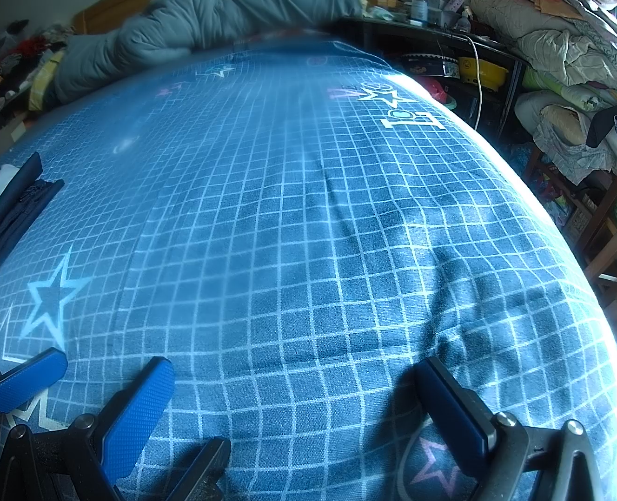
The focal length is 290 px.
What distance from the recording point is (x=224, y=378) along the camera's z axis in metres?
0.103

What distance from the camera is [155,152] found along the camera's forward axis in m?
0.265

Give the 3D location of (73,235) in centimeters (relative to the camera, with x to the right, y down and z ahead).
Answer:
(-19.5, -2.0, 18.1)

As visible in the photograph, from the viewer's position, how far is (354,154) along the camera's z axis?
0.211m

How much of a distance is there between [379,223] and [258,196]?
0.261ft

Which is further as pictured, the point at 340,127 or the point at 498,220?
the point at 340,127

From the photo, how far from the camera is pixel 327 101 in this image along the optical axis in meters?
0.310

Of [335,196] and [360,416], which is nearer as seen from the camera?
[360,416]

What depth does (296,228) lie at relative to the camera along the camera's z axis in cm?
15.8

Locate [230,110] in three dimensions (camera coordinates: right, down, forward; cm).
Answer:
(-9.6, -18.1, 32.5)

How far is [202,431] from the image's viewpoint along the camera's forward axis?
0.087 meters

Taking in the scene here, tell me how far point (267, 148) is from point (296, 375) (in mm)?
189

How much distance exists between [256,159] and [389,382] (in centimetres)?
18.7

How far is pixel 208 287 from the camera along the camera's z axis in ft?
0.448

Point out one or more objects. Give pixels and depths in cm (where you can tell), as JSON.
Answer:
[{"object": "blue grid-and-star bedsheet", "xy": [299, 247], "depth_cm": 14.8}, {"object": "grey quilt", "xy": [215, 20]}]

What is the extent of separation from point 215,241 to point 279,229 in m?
0.037

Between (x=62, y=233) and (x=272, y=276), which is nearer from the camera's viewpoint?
(x=272, y=276)

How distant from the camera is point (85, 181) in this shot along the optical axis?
0.835ft
